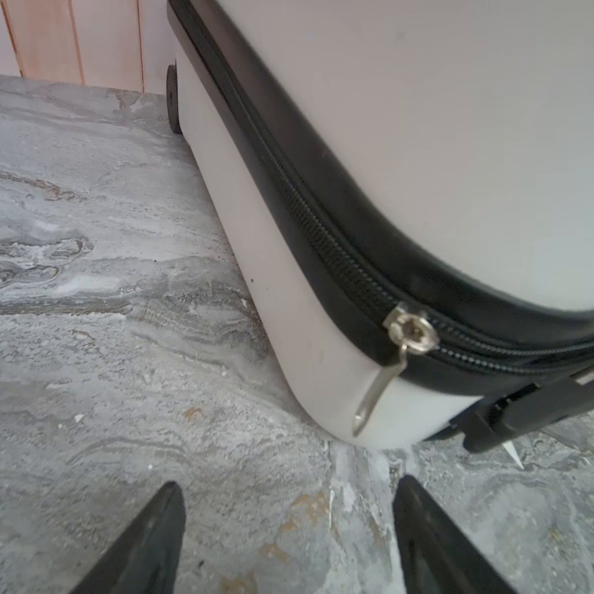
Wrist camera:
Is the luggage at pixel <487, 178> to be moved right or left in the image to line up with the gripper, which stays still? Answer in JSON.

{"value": "left"}

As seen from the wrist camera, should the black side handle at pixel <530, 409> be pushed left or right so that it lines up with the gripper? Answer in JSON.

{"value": "left"}

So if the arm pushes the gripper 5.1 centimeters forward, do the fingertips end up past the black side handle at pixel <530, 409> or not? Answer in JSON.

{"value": true}

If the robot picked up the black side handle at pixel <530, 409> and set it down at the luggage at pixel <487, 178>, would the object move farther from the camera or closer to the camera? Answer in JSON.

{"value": "closer"}

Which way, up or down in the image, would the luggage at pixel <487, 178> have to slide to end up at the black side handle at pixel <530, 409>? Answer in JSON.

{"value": "down"}

